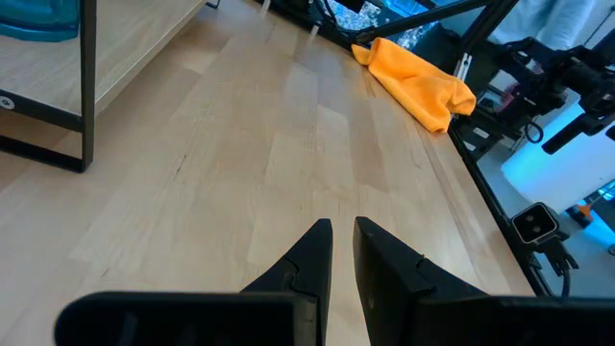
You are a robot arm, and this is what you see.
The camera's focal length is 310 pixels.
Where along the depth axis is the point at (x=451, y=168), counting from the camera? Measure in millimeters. 489 mm.
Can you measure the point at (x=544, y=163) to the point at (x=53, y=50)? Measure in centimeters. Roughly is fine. 372 cm.
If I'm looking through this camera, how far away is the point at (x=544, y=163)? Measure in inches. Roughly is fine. 118 in.
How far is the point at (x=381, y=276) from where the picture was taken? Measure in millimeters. 70 mm.
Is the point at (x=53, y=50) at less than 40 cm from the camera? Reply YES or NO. YES.
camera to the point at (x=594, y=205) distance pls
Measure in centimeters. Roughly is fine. 329 cm.
